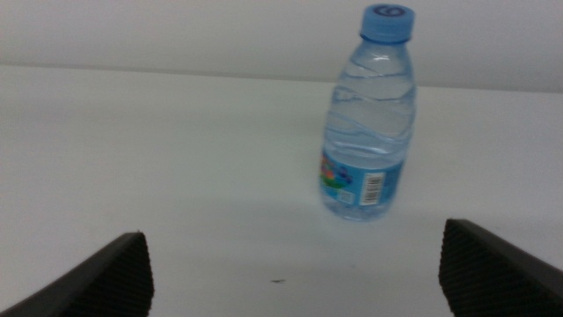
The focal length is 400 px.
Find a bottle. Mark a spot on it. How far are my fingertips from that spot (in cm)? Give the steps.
Where the fingertips would meet: pixel (302, 264), depth ≈ 11.9 cm
Bottle: pixel (347, 167), depth ≈ 29.2 cm
Ahead = object depth − fingertip depth = 29.2 − 11.9 = 17.3 cm
Right of the fingertips ≈ 4.2 cm
Down from the fingertips ≈ -2.4 cm
Total distance = √(ahead² + right² + down²) = √(17.3² + 4.2² + (-2.4)²) = 18.0 cm
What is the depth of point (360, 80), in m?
0.27
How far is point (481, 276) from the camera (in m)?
0.10
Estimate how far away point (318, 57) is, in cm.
58.4
